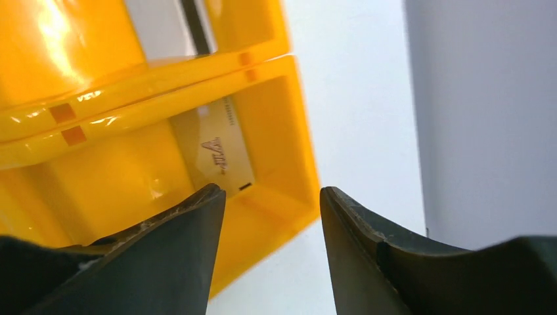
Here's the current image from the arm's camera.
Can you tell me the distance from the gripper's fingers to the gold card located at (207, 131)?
About 0.106 m.
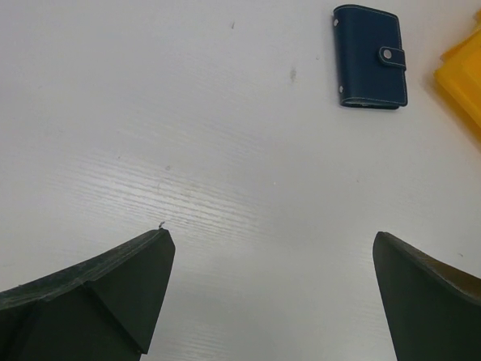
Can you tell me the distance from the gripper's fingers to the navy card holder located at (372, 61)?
About 0.281 m.
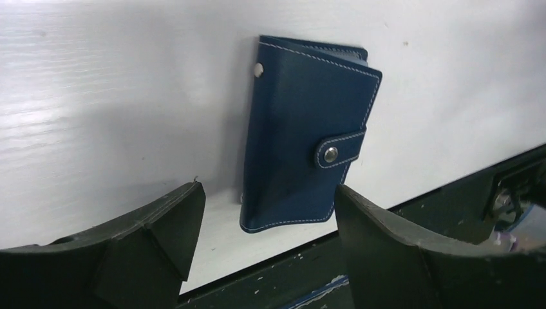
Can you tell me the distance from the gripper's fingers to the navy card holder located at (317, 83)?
About 0.061 m.
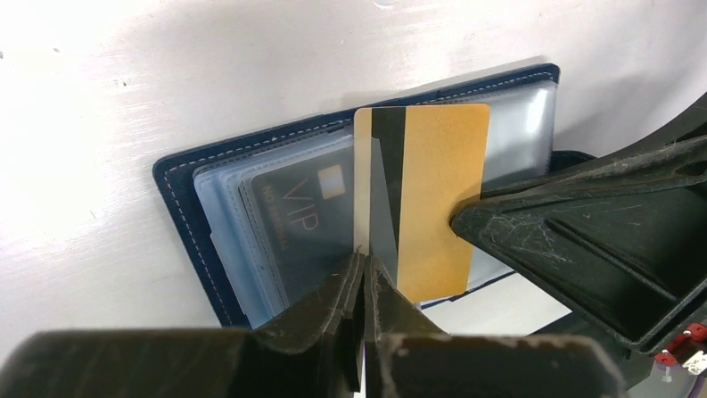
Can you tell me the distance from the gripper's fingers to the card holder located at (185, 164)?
About 0.070 m.
